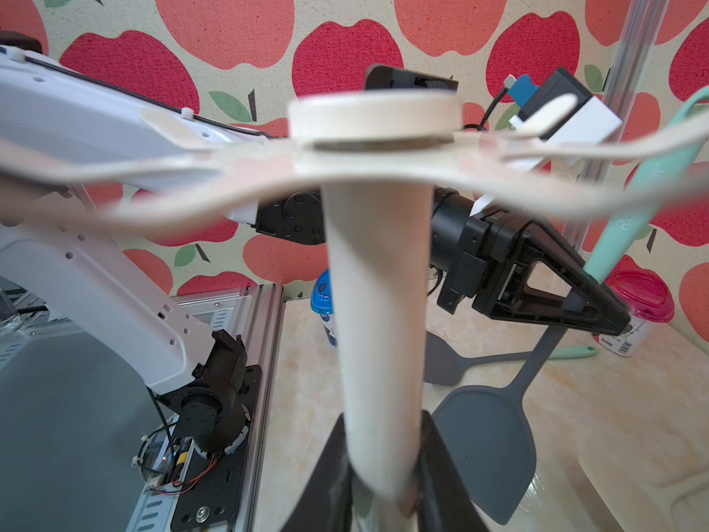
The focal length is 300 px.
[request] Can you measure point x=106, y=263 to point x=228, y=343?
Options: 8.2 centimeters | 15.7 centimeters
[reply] 15.7 centimeters
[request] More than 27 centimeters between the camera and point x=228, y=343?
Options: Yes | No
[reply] Yes
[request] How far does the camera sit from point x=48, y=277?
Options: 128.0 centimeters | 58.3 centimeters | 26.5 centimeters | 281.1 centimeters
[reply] 26.5 centimeters
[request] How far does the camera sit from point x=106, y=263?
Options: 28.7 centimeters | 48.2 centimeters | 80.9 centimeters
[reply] 28.7 centimeters
